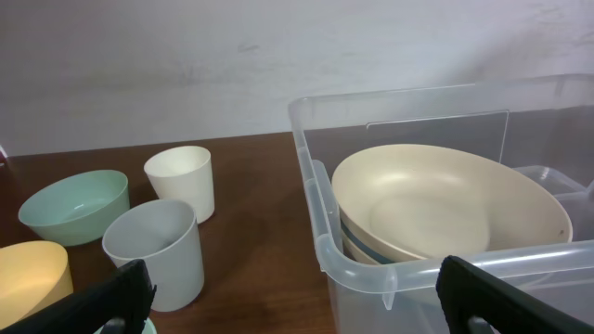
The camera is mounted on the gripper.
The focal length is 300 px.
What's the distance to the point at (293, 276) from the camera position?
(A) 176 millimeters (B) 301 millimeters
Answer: B
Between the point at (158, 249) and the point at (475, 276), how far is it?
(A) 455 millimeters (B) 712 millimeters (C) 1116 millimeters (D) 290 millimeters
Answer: D
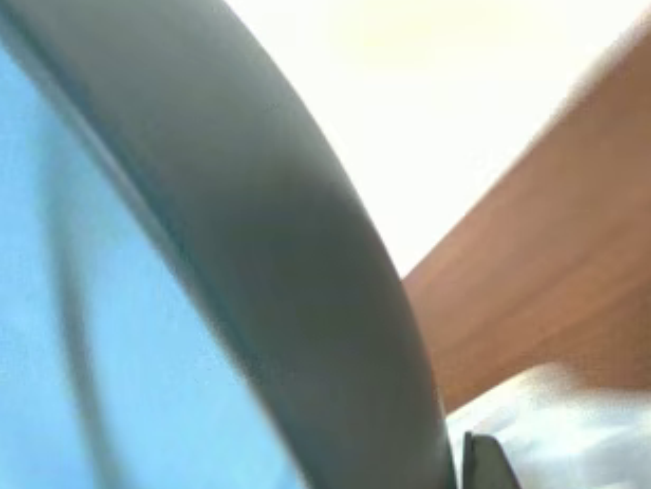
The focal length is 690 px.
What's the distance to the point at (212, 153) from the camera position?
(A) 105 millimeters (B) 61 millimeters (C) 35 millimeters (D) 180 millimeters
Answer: B
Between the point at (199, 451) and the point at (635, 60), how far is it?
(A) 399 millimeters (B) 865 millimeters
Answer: A
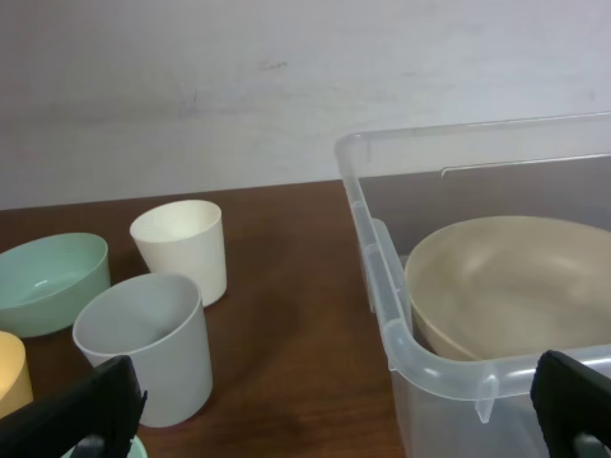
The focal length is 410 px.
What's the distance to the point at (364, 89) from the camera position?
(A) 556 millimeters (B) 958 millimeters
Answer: A
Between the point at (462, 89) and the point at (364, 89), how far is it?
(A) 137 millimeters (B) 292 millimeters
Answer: A
